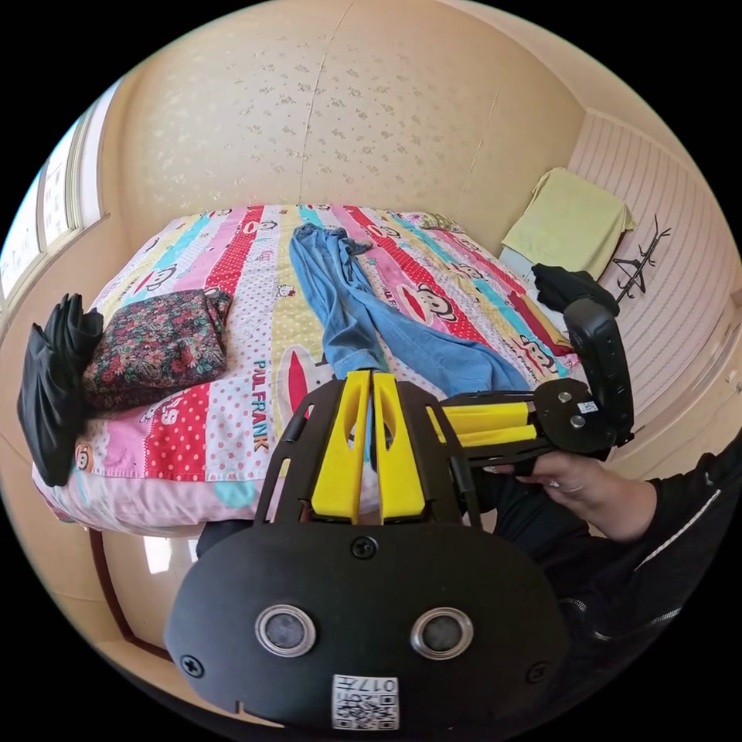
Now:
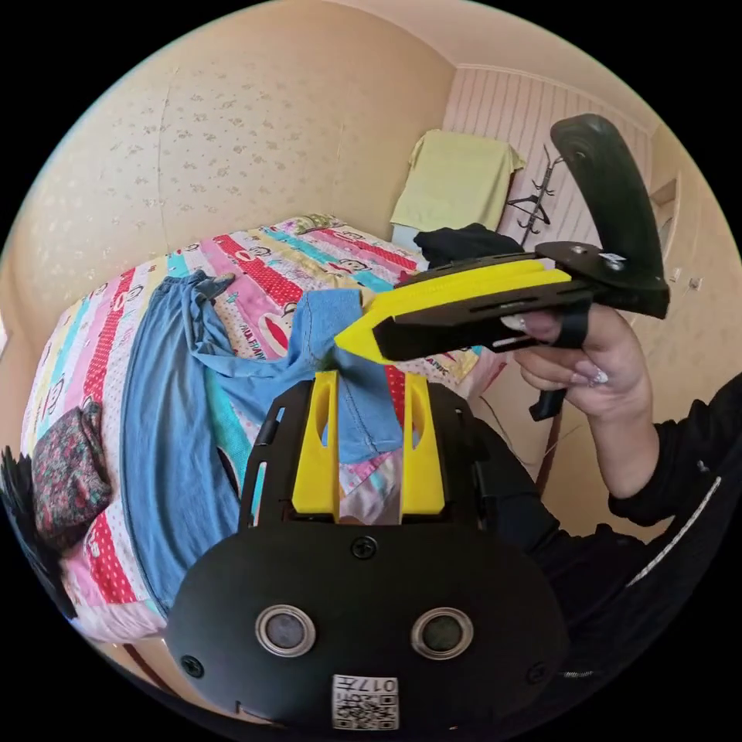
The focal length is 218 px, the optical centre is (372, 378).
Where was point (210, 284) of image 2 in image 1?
[352, 242]
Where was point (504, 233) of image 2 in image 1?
[604, 286]
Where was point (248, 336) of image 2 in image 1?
[388, 296]
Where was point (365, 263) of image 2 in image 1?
[482, 273]
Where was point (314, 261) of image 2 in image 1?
[438, 257]
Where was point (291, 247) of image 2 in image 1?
[417, 237]
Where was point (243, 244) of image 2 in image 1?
[374, 220]
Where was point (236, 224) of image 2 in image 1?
[367, 201]
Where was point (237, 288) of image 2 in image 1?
[375, 255]
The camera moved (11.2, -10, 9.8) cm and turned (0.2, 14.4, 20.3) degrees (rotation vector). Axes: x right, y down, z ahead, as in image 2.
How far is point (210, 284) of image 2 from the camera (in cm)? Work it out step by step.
In image 1: (352, 242)
Lens distortion: too large to triangulate
Estimated depth ≈ 52.8 cm
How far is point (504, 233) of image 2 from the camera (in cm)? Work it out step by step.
In image 1: (604, 286)
Lens distortion: too large to triangulate
Estimated depth ≈ 141.1 cm
